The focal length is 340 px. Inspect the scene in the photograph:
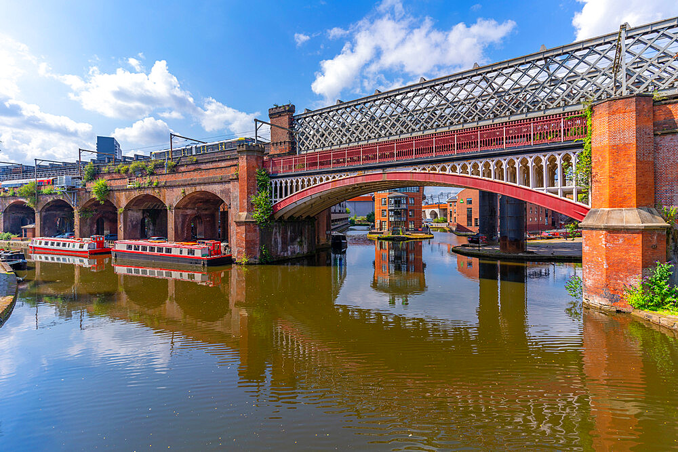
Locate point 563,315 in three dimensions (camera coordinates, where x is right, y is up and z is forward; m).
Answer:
(8.44, -3.36, 12.70)

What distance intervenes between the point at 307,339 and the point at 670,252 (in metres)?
13.2

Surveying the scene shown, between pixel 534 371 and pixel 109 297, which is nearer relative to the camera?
pixel 534 371

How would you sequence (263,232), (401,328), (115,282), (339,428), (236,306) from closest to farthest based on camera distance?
1. (339,428)
2. (401,328)
3. (236,306)
4. (115,282)
5. (263,232)

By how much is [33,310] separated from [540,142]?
23213 millimetres

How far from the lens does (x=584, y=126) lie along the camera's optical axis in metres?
14.1

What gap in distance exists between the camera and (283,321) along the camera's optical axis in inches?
500

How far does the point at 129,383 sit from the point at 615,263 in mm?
15660

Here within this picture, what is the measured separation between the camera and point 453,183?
1839 cm

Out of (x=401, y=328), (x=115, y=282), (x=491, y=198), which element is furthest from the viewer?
(x=491, y=198)

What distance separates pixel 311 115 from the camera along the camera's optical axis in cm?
3297

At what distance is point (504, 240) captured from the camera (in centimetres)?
3064

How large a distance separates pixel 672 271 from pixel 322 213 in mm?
31231

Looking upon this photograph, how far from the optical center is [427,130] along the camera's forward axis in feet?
92.8

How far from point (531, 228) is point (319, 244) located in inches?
1527

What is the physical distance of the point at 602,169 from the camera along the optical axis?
1291 cm

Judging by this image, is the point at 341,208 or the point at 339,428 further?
the point at 341,208

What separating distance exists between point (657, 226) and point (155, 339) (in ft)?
56.1

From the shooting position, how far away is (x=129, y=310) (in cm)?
1455

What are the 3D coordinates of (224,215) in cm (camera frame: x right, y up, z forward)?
(-1466, 138, 4316)

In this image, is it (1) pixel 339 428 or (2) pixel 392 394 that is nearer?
(1) pixel 339 428

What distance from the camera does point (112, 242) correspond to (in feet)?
115

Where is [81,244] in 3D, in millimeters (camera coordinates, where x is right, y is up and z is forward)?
(-24810, -1831, 32625)
